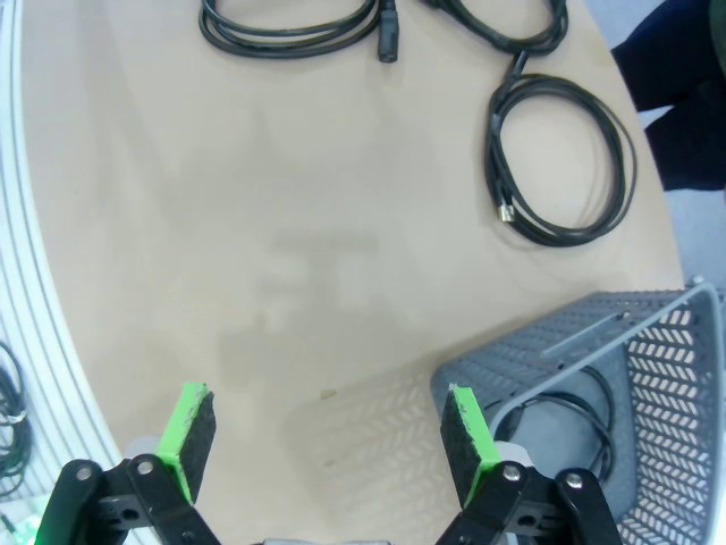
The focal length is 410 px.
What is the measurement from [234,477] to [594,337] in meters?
0.292

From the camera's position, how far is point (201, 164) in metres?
0.292

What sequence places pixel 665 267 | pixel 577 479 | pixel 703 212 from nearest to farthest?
pixel 577 479 < pixel 665 267 < pixel 703 212

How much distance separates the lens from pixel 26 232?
393 mm

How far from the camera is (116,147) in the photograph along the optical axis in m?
0.280

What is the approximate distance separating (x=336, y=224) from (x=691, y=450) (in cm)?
38.9

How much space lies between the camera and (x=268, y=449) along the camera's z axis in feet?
1.001

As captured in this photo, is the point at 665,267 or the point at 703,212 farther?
the point at 703,212

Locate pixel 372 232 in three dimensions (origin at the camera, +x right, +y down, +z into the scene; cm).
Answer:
(0.7, -3.9, 31.4)

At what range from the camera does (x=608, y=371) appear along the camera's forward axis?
1.147 ft

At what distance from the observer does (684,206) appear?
1402mm

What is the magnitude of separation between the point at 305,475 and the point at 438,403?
0.404 ft

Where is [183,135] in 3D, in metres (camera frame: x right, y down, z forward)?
(-0.141, -0.115, 0.289)

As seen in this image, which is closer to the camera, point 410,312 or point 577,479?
point 577,479

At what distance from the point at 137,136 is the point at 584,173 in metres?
0.396

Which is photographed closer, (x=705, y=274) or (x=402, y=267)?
(x=402, y=267)

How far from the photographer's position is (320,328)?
1.015 feet

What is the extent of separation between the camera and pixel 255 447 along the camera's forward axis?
0.996 feet

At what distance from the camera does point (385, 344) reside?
0.317 m

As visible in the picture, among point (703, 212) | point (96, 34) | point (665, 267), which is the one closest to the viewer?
point (96, 34)

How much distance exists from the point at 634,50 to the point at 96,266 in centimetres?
90.9

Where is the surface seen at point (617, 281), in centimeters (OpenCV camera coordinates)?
(25.1, -0.2, 35.3)

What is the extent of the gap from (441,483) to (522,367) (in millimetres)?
150
